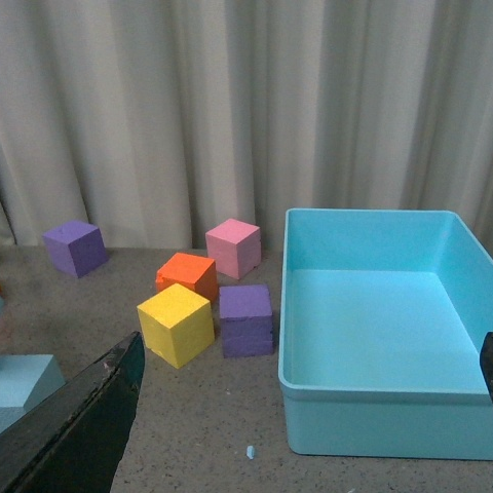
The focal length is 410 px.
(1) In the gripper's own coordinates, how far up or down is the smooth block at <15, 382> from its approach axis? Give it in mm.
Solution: You'd move 213 mm down.
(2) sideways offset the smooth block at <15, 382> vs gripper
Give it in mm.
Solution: 237 mm to the left or so.
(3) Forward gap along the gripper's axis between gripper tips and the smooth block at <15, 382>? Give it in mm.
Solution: Roughly 178 mm ahead of the tips.
